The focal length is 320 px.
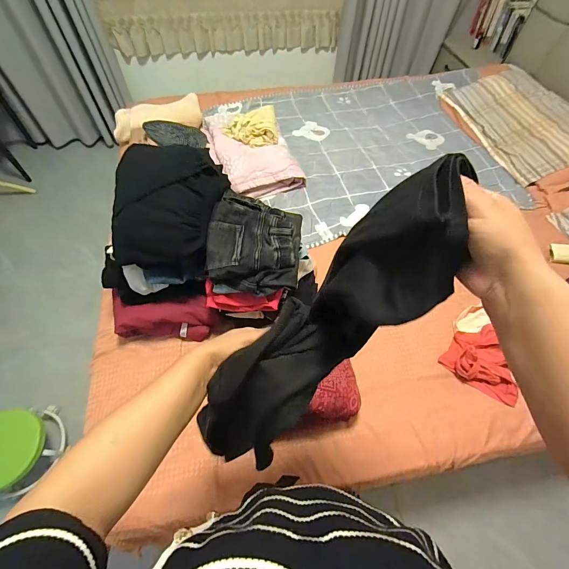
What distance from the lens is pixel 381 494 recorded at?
1205 millimetres

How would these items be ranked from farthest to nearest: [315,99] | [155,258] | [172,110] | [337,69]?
[337,69] → [315,99] → [172,110] → [155,258]

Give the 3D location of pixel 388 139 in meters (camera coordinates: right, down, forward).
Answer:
(0.521, -0.726, 1.594)

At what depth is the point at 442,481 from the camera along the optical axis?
3.908ft

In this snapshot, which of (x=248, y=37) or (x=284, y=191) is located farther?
(x=248, y=37)

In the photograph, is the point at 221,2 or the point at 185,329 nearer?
the point at 185,329

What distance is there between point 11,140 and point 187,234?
199.1 cm

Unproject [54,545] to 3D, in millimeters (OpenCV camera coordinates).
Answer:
(-177, 200, 244)

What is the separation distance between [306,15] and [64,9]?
134.2 centimetres

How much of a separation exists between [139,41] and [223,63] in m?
0.500

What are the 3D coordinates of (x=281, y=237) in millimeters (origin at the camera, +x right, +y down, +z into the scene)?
(-7, -115, 783)

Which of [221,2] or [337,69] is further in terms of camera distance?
[337,69]

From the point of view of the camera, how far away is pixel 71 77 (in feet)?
6.157

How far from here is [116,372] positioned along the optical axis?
92.0 centimetres

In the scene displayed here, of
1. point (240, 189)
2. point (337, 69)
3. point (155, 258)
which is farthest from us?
point (337, 69)

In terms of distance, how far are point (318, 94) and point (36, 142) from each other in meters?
1.856

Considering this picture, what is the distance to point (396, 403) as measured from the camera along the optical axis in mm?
851

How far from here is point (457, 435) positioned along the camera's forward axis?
0.801 m

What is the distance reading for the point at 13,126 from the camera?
1938 mm

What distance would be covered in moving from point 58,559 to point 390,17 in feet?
9.024

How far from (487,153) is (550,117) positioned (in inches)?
13.51

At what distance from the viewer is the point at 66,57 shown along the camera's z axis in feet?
5.825

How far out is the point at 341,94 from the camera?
1.720 meters
